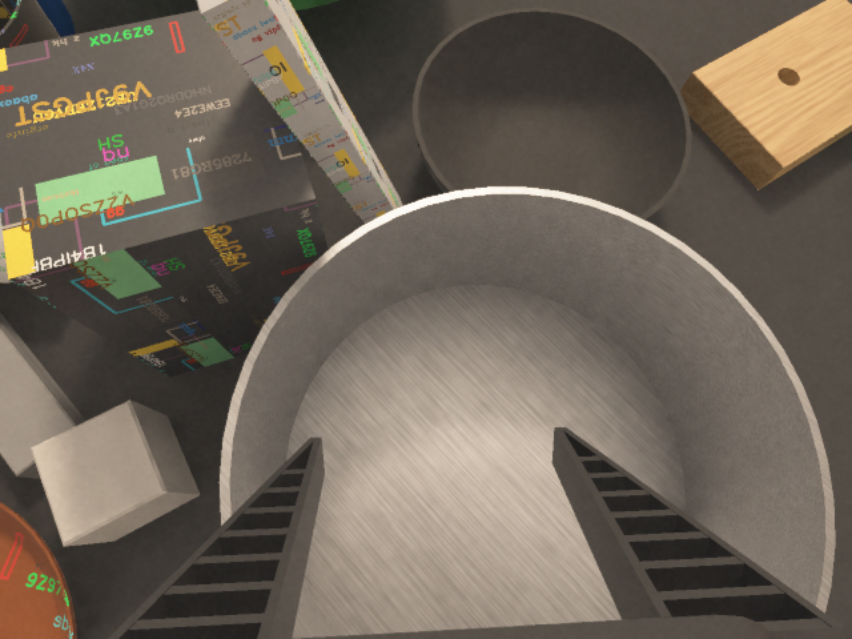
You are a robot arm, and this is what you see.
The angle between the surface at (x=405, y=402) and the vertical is 90 degrees.
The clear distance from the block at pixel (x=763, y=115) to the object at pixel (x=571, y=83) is 44 mm.
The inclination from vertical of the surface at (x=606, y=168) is 61 degrees.
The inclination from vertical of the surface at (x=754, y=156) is 0 degrees.
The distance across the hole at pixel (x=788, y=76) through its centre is 15 mm.
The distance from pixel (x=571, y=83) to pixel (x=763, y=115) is 122 mm.
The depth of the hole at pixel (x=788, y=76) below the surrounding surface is 8 mm.
